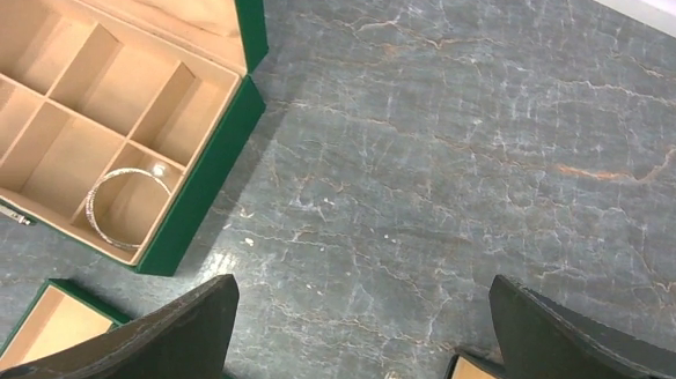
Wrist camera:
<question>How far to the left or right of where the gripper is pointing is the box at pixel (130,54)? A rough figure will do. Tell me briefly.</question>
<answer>My estimate is 213 millimeters left.</answer>
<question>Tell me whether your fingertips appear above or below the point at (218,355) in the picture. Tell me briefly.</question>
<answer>The fingertips appear above the point at (218,355) in the picture.</answer>
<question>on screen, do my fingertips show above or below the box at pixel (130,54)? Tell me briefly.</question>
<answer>In the photo, the fingertips are below the box at pixel (130,54).</answer>
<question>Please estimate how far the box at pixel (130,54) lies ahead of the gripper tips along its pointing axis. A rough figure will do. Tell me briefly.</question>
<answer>About 304 millimeters along the axis.</answer>
